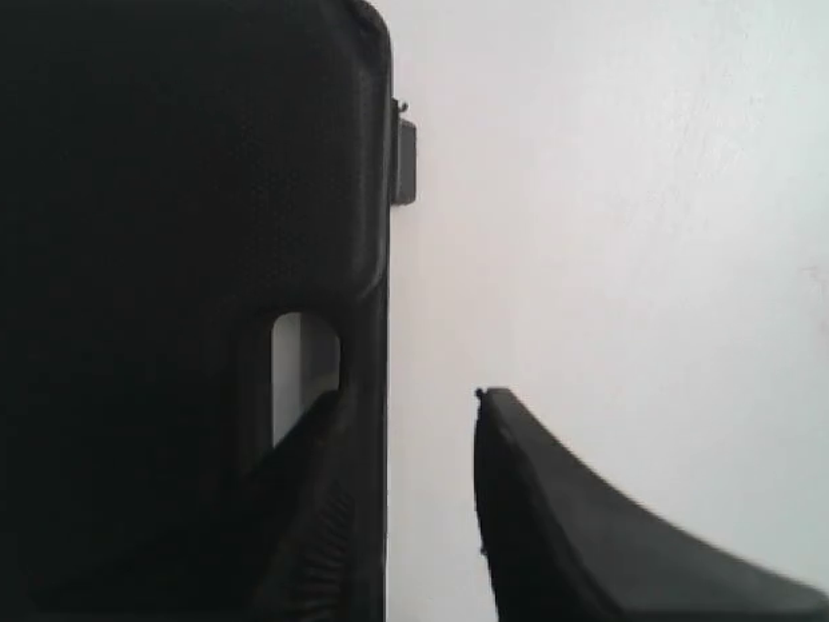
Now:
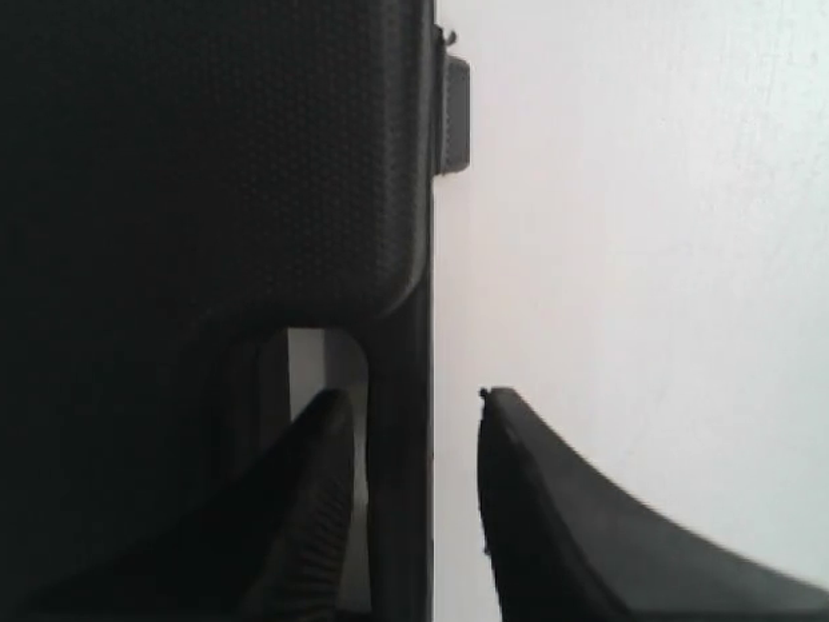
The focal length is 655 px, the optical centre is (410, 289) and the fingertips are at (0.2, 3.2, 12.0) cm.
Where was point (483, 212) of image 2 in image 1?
[429, 235]
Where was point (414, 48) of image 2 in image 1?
[380, 114]
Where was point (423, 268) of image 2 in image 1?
[384, 270]
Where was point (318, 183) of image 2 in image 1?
[306, 202]
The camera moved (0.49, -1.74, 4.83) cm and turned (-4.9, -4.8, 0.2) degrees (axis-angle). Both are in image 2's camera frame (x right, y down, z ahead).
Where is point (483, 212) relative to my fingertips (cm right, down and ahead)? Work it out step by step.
Same point in image 1: (429, 235)
Lens distortion: small
Without the rotation = (429, 235) rotated by (4.9, 4.8, -0.2) degrees = (484, 177)
Parallax in y = 177 - 212 = -35 px
Pixels from centre = 177 - 289 = -112 px
Depth = (focal length * move down - pixels from centre * move ahead) / parallax = (655 * (-1.74) - (-112) * 4.83) / (-35) = (-1139.7 - (-540.96)) / (-35) = -598.74 / (-35) = 17.1 cm
Right of the camera = (x - centre x) * depth / focal length = (483 - 410) * 17.1 / 655 = 1.9 cm
Down from the camera = (y - centre y) * depth / focal length = (212 - 289) * 17.1 / 655 = -2.0 cm
Offset = (right, down, depth) - fingertips = (1.9, -2.0, 17.1) - (0.2, 3.2, 12.0) = (1.7, -5.2, 5.1) cm
Is that point where the fingertips would close? no
